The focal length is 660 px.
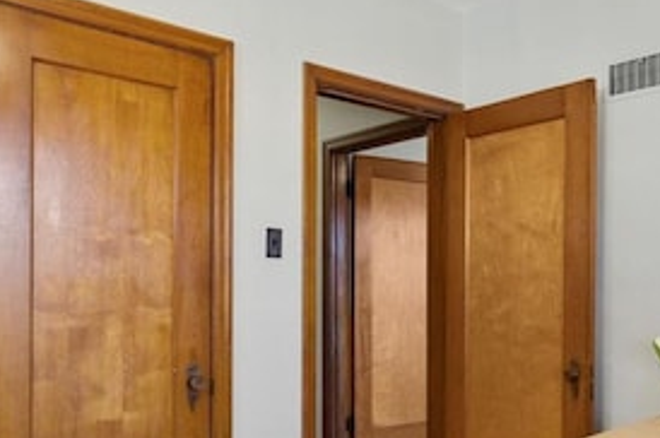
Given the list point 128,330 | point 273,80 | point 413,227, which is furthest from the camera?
point 413,227

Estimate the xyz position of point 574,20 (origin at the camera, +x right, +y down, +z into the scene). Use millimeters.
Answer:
(1163, -921, 3122)

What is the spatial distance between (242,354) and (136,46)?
3.91 ft

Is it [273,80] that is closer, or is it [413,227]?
[273,80]

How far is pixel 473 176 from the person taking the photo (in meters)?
3.32

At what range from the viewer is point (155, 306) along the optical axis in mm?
2463

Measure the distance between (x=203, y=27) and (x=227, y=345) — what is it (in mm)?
1211

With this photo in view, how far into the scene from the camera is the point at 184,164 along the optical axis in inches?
101

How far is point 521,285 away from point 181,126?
163cm

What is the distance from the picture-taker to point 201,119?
104 inches

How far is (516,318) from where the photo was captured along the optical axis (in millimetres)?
3014

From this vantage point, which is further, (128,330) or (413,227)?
(413,227)

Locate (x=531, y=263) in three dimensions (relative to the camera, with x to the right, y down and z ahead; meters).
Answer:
(0.94, 0.21, 2.97)

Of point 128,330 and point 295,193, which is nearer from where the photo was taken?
point 128,330

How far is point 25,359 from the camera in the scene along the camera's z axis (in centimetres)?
219

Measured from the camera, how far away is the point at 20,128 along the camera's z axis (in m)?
2.26

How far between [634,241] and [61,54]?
2.34 metres

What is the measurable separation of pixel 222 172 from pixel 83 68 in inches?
22.6

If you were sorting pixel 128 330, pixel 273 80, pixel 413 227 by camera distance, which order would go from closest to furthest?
pixel 128 330
pixel 273 80
pixel 413 227

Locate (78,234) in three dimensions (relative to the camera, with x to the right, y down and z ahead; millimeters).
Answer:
(-823, 68, 2329)

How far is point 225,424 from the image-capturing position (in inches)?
100

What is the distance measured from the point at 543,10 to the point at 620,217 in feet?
3.63

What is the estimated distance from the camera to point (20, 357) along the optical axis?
2178 mm
